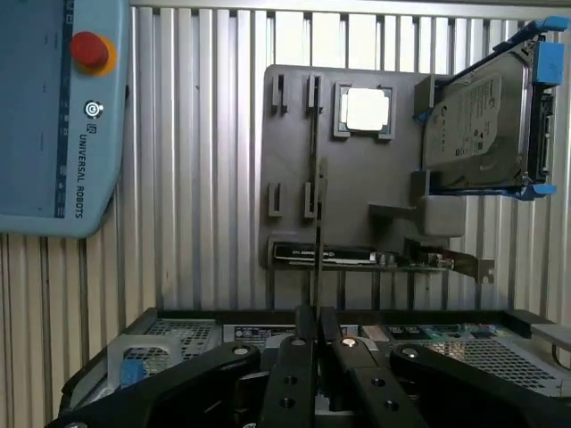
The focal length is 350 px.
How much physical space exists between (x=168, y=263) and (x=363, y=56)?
0.308 meters

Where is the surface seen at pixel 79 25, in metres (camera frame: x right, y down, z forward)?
(-0.189, -0.178, 0.320)

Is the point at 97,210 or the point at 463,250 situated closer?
the point at 97,210

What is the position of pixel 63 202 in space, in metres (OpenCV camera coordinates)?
(-0.212, -0.015, 0.335)

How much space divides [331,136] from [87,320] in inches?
12.90

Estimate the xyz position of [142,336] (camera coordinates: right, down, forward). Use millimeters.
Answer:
(-100, 83, 246)

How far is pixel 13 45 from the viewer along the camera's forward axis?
325mm

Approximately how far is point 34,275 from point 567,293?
1.966ft

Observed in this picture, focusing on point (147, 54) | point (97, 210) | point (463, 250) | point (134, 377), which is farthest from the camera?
point (463, 250)

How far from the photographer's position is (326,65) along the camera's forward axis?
0.377 m

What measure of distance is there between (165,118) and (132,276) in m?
0.173

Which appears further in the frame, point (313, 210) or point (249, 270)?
point (249, 270)

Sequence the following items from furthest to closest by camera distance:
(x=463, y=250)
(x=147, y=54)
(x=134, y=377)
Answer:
(x=463, y=250) → (x=147, y=54) → (x=134, y=377)

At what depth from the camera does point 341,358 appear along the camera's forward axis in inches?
3.92

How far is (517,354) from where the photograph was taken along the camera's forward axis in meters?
0.307

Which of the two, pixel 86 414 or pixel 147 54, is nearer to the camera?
pixel 86 414

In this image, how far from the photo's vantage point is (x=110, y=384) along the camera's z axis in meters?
0.233

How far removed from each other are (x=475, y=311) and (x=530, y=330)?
0.052 metres

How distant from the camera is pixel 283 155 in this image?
0.373m

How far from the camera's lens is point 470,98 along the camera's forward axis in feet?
0.958

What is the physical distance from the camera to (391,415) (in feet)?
0.228

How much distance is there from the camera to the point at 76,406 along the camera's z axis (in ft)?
0.702

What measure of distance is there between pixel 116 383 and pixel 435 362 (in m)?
0.217
